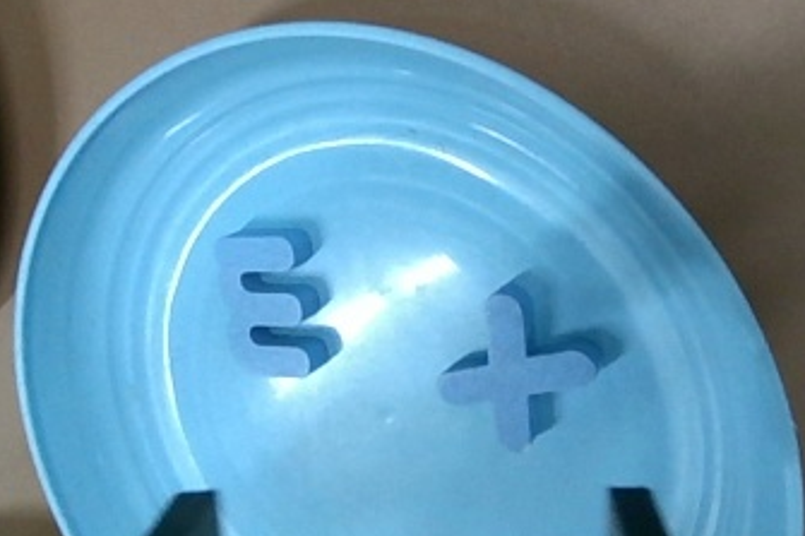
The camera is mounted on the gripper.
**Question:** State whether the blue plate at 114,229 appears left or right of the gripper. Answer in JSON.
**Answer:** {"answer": "left"}

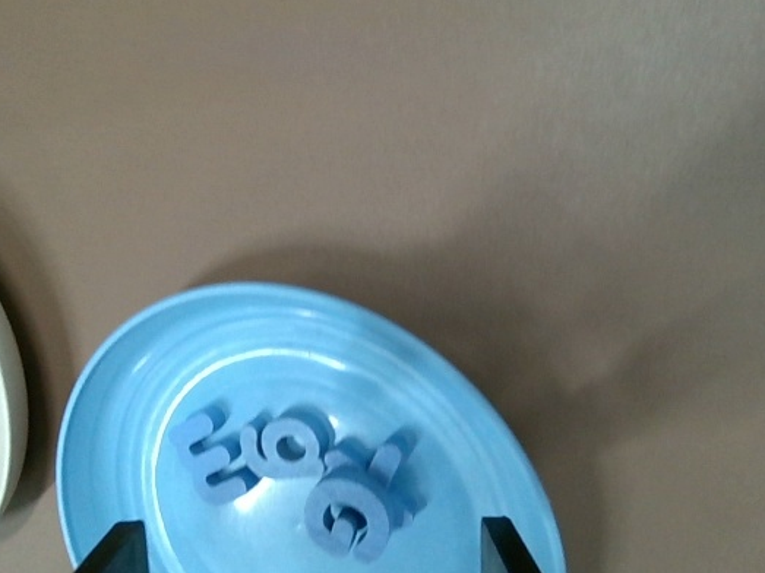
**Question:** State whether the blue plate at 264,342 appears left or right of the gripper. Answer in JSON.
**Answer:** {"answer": "left"}

